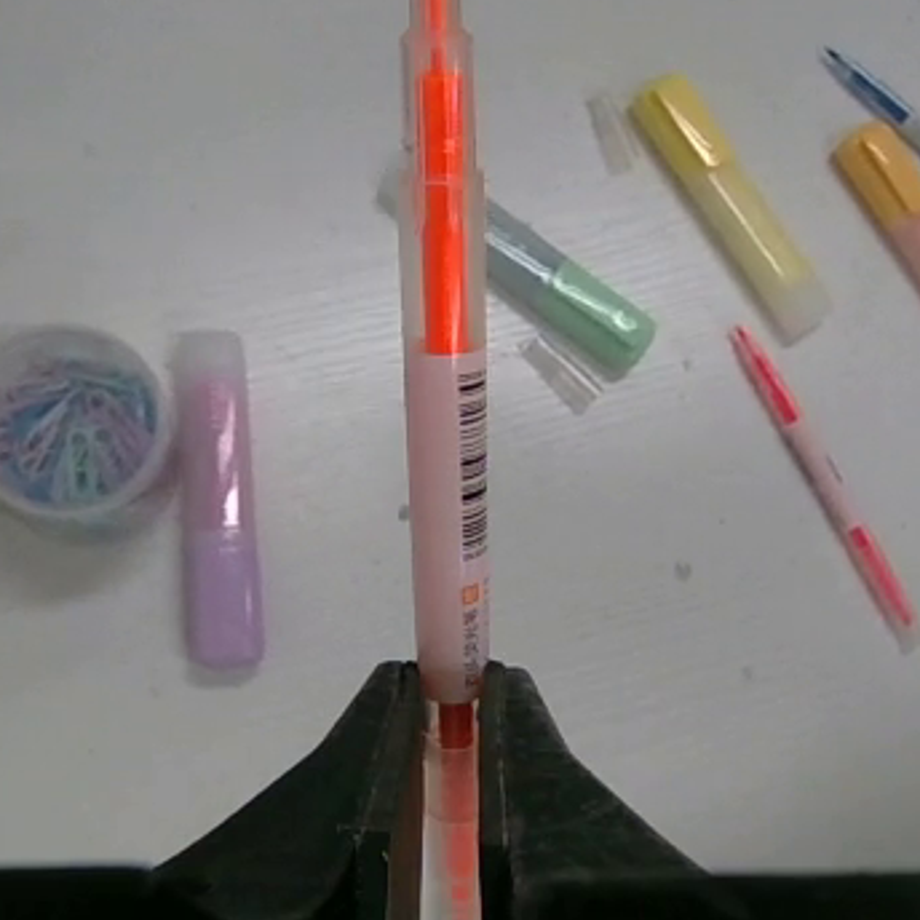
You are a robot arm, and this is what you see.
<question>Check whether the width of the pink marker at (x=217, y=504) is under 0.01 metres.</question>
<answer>no</answer>
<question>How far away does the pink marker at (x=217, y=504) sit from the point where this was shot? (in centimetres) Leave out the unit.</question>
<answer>35.3</answer>
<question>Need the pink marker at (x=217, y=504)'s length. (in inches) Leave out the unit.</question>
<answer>4.7</answer>
